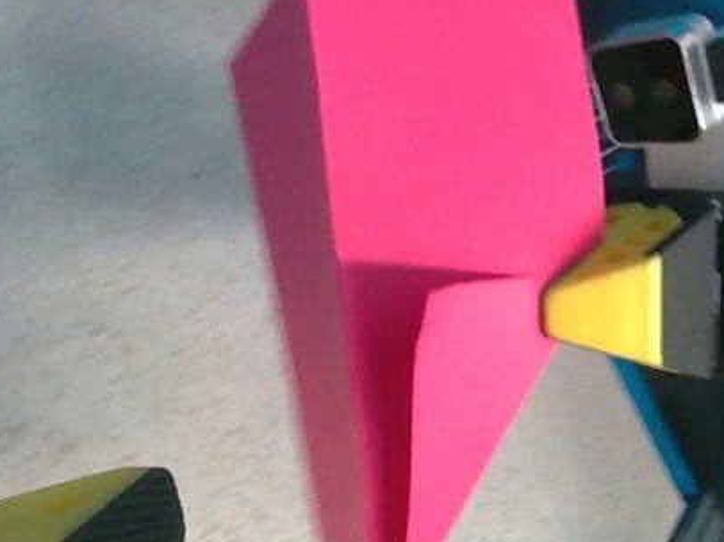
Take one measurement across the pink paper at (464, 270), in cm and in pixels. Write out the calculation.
True size: about 9.9 cm
Edges: (280, 302), (587, 249)
Size in the image = sqrt((587 - 280)^2 + (302 - 249)^2) = 312 px
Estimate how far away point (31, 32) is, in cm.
36.9
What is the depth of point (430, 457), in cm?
18.2
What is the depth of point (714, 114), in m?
0.252
